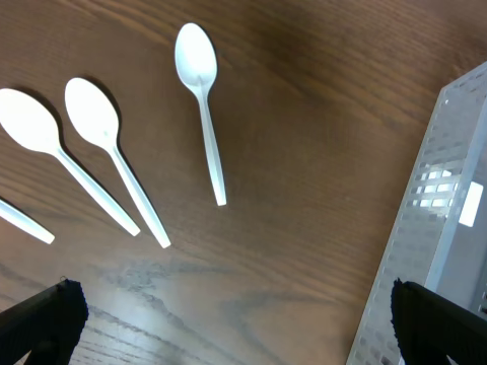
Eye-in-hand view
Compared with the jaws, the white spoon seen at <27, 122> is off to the left.
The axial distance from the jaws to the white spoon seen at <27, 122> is twenty-one centimetres.
